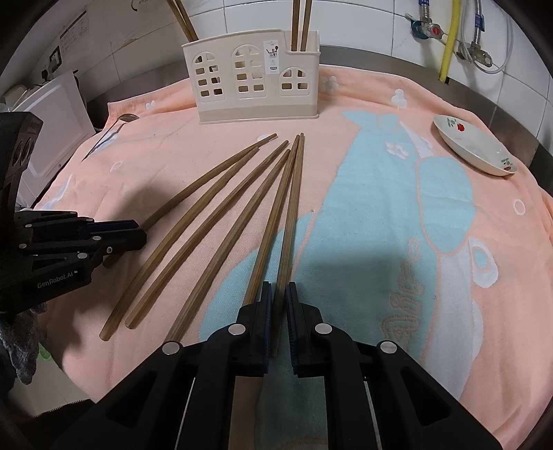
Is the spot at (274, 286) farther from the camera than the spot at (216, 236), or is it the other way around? the spot at (216, 236)
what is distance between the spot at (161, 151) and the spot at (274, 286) 24.8 cm
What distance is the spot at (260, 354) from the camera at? 6.7 cm
